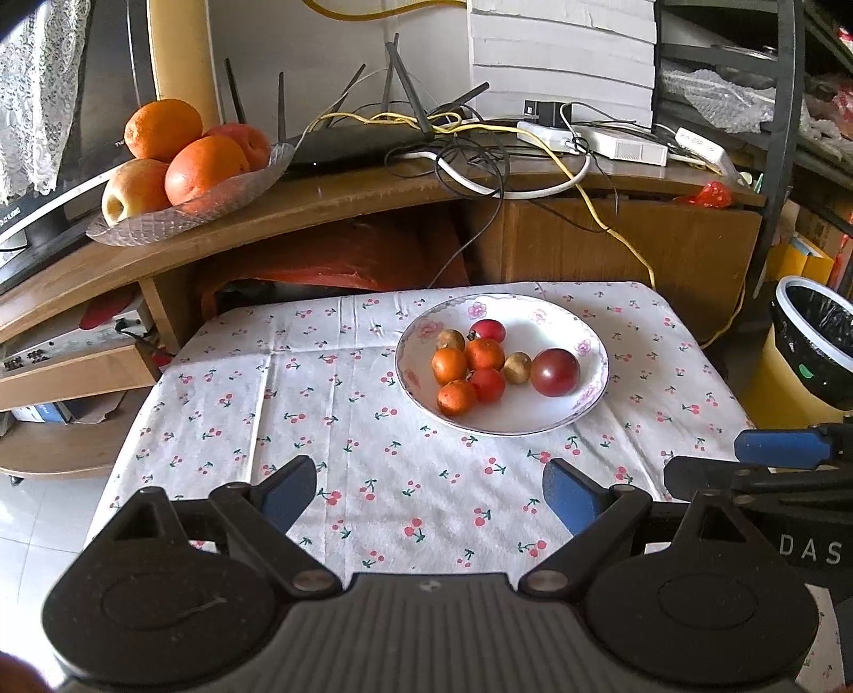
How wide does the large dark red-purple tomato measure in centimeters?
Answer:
4.1 centimetres
